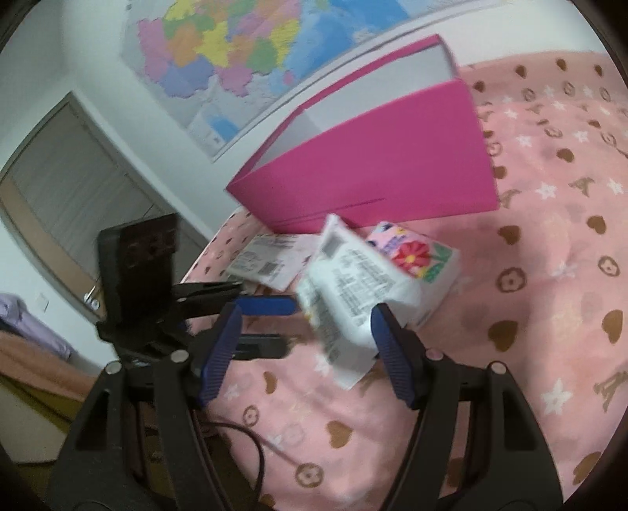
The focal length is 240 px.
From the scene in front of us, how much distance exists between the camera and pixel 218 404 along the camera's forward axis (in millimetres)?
193

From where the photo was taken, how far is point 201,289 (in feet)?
0.724

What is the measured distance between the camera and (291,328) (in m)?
0.207

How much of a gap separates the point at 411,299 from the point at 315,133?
1.299 feet

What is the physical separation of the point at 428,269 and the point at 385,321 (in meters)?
0.054

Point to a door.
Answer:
[71,177]

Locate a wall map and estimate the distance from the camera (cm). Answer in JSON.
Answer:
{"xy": [243, 43], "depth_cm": 36.1}

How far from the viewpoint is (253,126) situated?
57.2 cm

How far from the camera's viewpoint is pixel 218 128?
0.643 metres

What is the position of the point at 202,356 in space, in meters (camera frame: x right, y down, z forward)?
(-0.035, 0.038, 0.071)

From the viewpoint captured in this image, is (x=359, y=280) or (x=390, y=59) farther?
(x=390, y=59)

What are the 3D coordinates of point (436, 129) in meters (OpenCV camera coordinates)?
(0.082, -0.073, 0.121)

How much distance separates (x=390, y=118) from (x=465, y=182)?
70 mm

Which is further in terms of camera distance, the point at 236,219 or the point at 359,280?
the point at 236,219

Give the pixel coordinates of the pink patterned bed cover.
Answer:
[550,275]

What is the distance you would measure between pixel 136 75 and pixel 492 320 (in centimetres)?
110.4

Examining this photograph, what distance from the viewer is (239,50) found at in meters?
0.379

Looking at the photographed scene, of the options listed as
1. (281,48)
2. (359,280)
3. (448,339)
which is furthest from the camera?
(281,48)

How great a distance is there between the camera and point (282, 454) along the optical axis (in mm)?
122

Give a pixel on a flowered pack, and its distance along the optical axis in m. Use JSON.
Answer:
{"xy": [416, 256], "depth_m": 0.139}

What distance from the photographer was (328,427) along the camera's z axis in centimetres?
12.2
